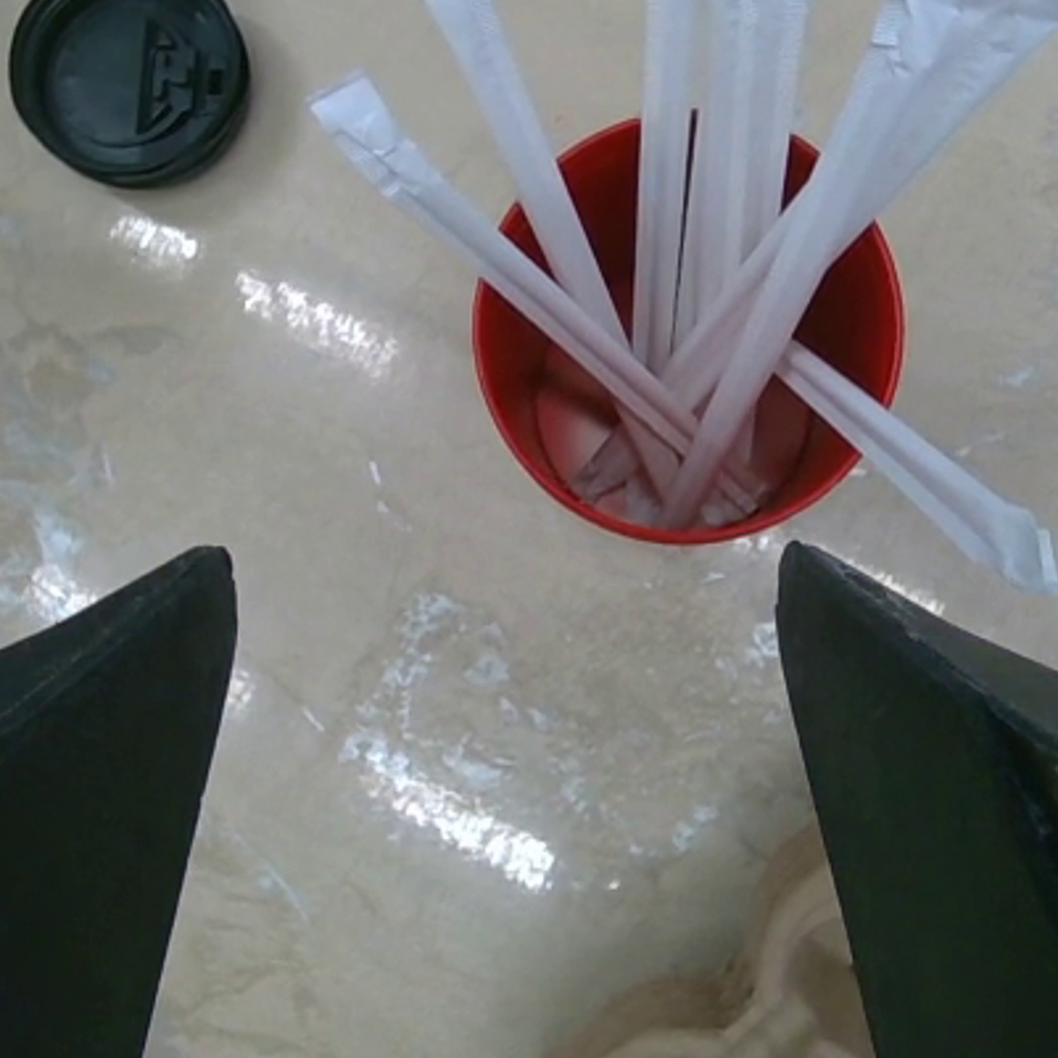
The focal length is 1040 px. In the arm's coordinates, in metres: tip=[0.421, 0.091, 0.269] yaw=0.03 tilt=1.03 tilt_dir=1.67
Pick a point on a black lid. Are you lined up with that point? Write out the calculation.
Black lid: at (127, 72)
Going straight down, the gripper lands at: (590, 589)
Error right in the image ≈ -0.183 m
Error up in the image ≈ 0.208 m
Image right, in the arm's axes = (cos(yaw), sin(yaw)) = (cos(0.03), sin(0.03)) = (1.000, 0.030)
Image up, in the arm's axes = (-sin(yaw), cos(yaw)) = (-0.030, 1.000)
Move = error right × image right + error up × image up = -0.183 × (1.000, 0.030) + 0.208 × (-0.030, 1.000) = (-0.189, 0.203) m
Target = tip + move = (0.421, 0.091) + (-0.189, 0.203) = (0.232, 0.294) m
Length of the move = √((-0.189)² + 0.203²) = 0.277 m
Lined up (within 0.02 m)? 0.277 ≥ 0.02, so no
